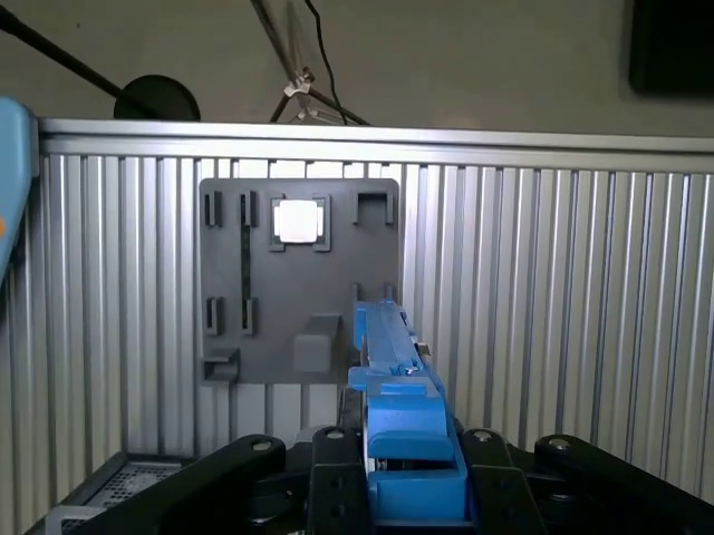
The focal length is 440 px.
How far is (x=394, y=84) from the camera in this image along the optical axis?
1.246m

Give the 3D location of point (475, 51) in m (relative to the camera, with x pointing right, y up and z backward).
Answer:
(0.339, 0.631, -1.247)

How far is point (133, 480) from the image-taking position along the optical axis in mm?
443

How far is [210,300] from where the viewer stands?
449 millimetres

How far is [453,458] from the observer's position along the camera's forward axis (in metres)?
0.103

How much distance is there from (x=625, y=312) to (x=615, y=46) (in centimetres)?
113.4

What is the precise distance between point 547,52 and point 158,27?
110.7 cm

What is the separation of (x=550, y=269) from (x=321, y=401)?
0.930 feet

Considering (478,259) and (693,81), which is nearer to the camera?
(478,259)

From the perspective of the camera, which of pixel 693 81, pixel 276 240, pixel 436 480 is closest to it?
pixel 436 480

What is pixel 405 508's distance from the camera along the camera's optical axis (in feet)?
0.318

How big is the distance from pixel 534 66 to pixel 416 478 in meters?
1.405

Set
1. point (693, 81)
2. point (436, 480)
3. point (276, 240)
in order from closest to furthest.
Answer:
point (436, 480) < point (276, 240) < point (693, 81)

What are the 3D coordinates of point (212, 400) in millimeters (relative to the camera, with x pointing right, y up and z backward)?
(-155, -137, -475)

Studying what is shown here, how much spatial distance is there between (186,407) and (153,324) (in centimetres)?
9.6

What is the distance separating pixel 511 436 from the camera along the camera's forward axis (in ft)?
1.556

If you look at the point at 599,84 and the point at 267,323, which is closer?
the point at 267,323

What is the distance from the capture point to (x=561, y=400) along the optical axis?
1.552ft

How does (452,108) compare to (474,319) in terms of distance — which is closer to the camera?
(474,319)

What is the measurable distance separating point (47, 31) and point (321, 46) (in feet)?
2.576

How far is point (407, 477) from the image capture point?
99mm

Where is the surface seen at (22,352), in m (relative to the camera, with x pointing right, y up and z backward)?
(-0.361, -0.086, -0.472)

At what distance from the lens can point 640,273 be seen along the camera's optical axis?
0.470 metres
